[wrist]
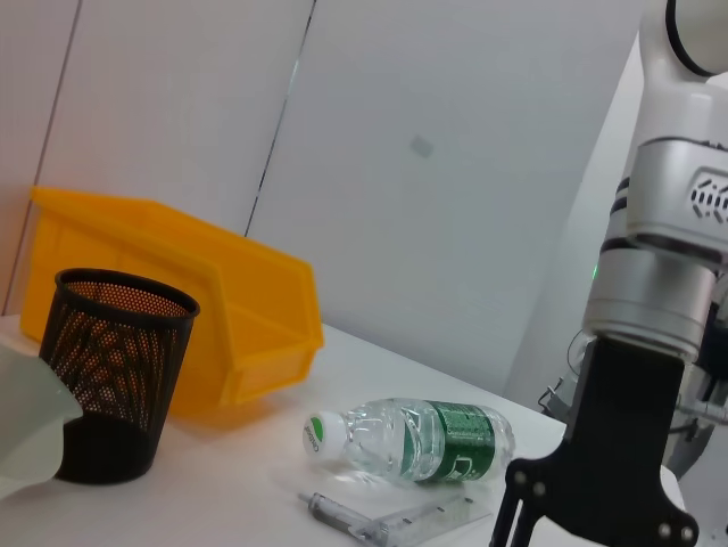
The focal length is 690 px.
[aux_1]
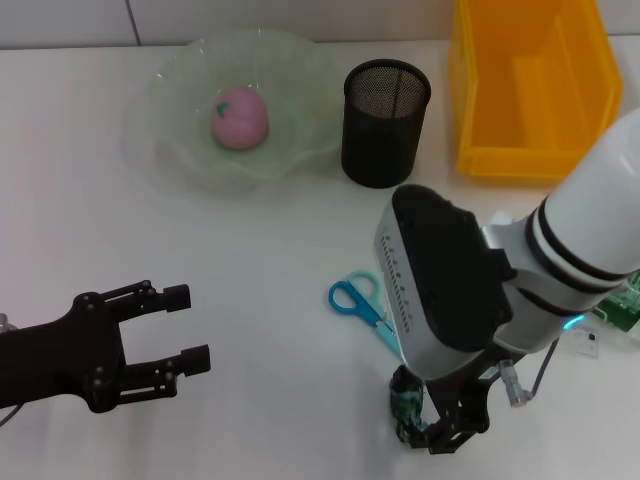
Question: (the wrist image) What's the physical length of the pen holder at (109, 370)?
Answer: 127 millimetres.

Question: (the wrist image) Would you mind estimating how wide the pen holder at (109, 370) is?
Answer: 67 millimetres.

